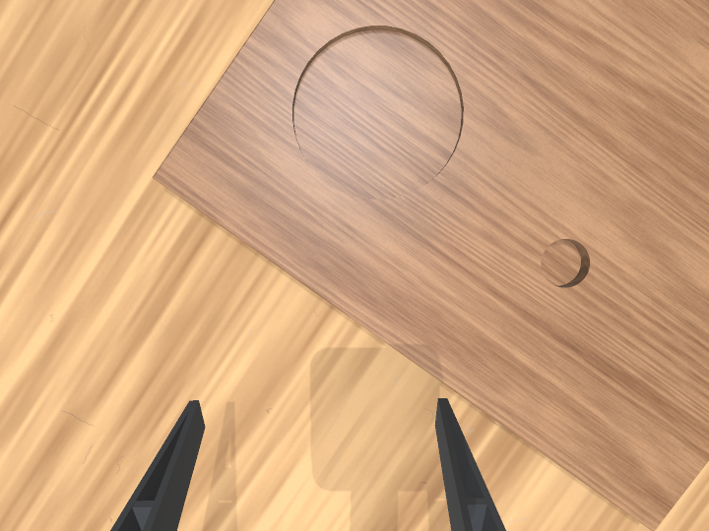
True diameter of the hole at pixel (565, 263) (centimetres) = 1.5 centimetres
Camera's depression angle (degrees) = 86 deg
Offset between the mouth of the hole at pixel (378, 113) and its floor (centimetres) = 0.3 centimetres
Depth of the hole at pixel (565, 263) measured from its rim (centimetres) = 0.6 centimetres
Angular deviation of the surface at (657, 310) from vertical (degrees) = 90 deg
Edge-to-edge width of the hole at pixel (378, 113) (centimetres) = 5.2 centimetres
